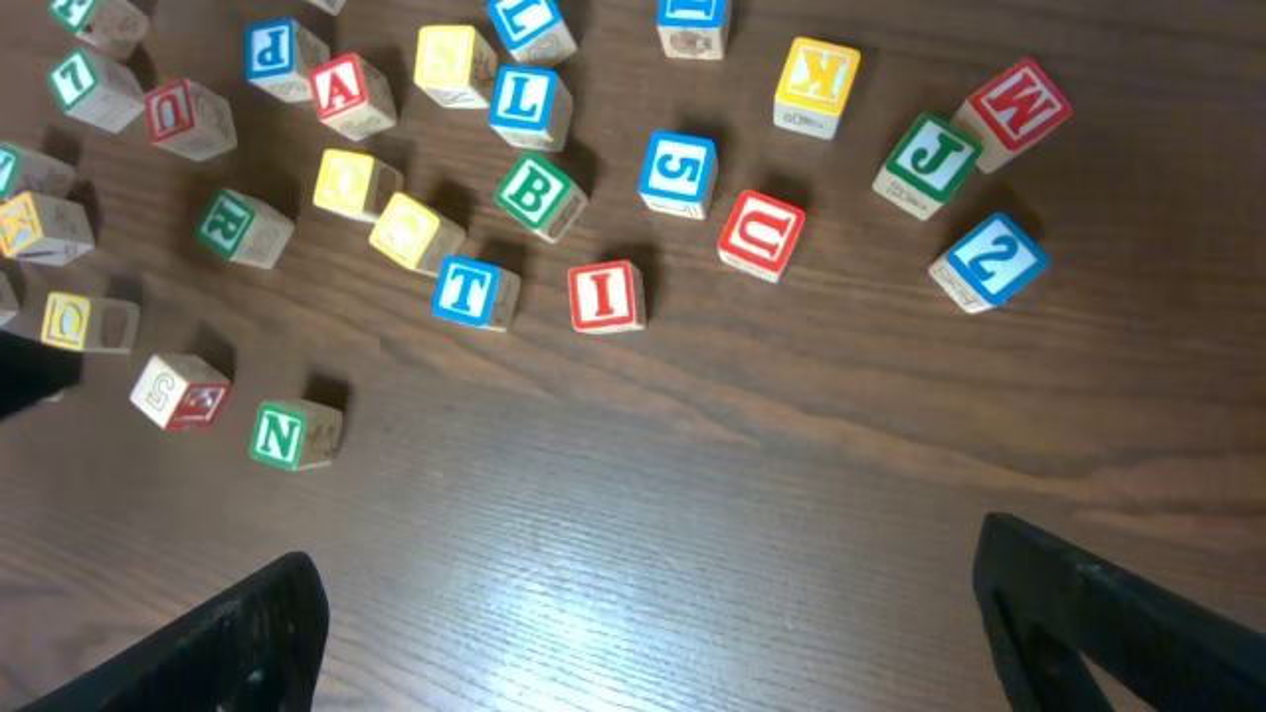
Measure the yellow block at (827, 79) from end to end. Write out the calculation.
Actual size ≈ 3.0 cm
Edge pixels: (786, 65), (851, 87)
Size in pixels = √((851 − 786)² + (87 − 65)²) = 69 px
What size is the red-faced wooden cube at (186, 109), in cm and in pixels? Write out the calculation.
Actual size ≈ 4.5 cm
Edge pixels: (180, 79), (198, 160)
Size in pixels = √((198 − 180)² + (160 − 79)²) = 83 px
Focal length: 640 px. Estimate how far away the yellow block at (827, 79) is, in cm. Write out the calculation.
Distance = focal length × actual size / size in pixels = 640 × 3.0 / 69 = 27.8 cm
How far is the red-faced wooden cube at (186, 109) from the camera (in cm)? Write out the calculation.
Distance = focal length × actual size / size in pixels = 640 × 4.5 / 83 = 34.7 cm
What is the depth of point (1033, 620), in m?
0.08
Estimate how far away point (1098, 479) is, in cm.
27.9
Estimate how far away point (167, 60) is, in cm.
38.8
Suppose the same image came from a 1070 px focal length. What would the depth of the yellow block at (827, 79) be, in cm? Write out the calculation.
Distance = focal length × actual size / size in pixels = 1070 × 3.0 / 69 = 46.5 cm
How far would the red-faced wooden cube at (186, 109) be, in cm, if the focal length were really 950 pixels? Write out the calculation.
Distance = focal length × actual size / size in pixels = 950 × 4.5 / 83 = 51.5 cm
